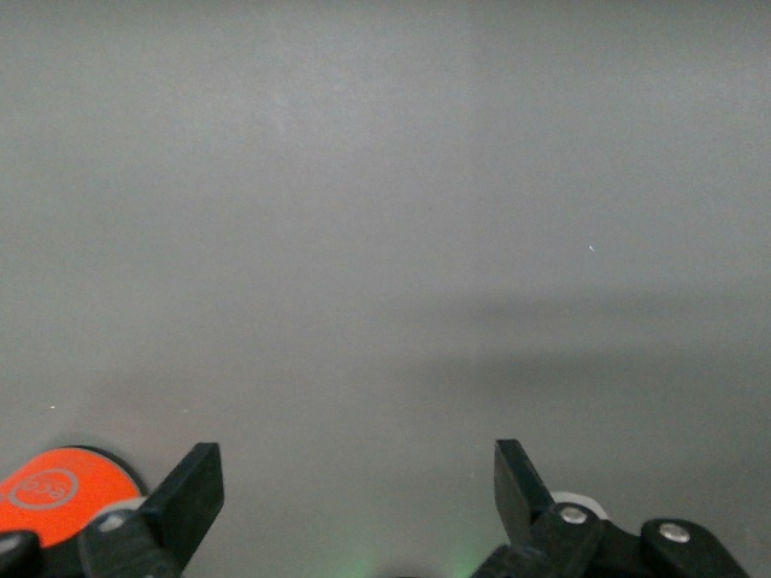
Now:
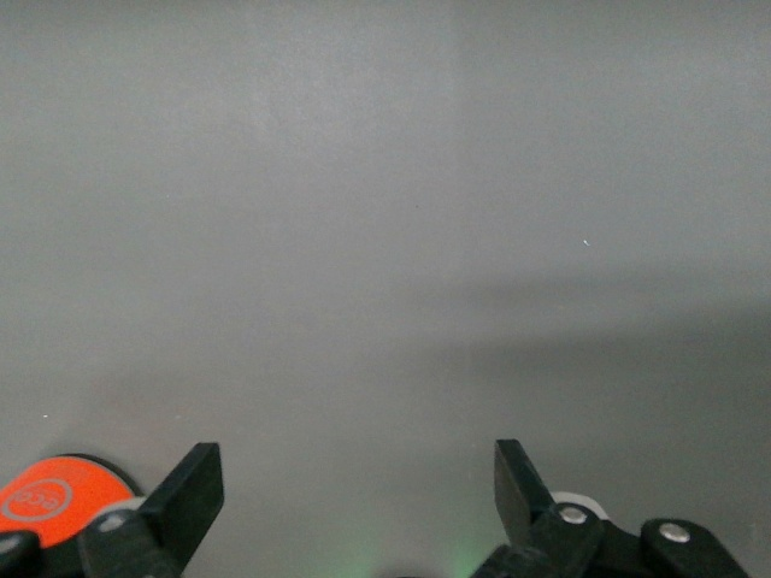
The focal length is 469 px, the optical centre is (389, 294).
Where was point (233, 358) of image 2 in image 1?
[243, 353]
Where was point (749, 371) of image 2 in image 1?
[747, 378]
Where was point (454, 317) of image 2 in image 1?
[462, 318]
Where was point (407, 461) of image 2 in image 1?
[412, 460]
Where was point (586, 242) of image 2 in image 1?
[592, 248]
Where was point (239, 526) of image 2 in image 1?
[241, 522]
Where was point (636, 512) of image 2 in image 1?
[636, 512]
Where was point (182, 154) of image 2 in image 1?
[202, 152]
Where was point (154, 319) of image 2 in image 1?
[167, 313]
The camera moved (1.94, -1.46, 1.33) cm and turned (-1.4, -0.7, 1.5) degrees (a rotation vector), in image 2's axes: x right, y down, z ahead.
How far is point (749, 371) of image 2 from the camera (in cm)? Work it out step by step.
In image 1: (747, 378)
Lens distortion: small
Corrected for the turn = (747, 378) rotated by (1.4, 0.7, -1.5) degrees = (757, 357)
Parallax in y = 357 - 371 = -14 px
Pixels from centre = 357 - 294 = 63 px
Depth = (focal length × move down - pixels from centre × move ahead) / parallax = (469 × (-1.46) - 63 × 1.33) / (-14) = (-684.74 - 83.79) / (-14) = -768.53 / (-14) = 54.9 cm
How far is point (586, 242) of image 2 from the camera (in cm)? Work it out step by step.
In image 1: (592, 248)
Lens distortion: small
Corrected for the turn = (592, 248) rotated by (1.4, 0.7, -1.5) degrees = (598, 231)
Parallax in x = 598 - 586 = 12 px
Pixels from centre = 598 - 389 = 209 px
Depth = (focal length × move right - pixels from centre × move ahead) / parallax = (469 × 1.94 - 209 × 1.33) / 12 = (909.86 - 277.97) / 12 = 631.89 / 12 = 52.7 cm
